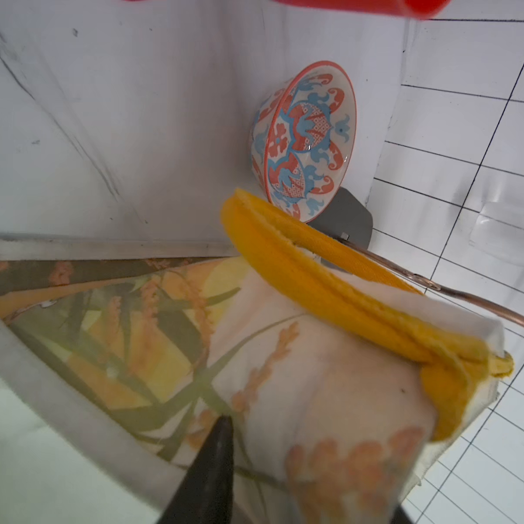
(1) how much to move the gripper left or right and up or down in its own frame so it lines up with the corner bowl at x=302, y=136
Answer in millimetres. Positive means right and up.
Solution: (+23, +63)
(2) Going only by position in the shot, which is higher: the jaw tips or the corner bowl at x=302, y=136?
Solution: the corner bowl at x=302, y=136
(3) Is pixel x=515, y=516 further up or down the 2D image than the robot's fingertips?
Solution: down
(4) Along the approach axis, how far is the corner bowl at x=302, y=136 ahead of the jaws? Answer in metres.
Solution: 0.239
